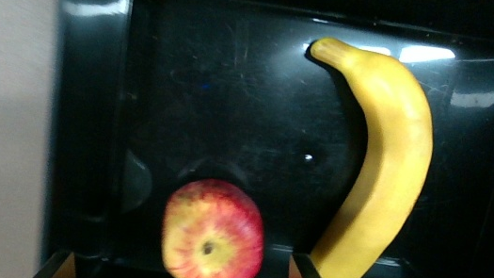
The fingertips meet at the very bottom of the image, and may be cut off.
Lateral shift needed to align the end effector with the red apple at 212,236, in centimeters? 1.4 centimetres right.
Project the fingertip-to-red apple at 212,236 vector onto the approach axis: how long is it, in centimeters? 5.9 centimetres.
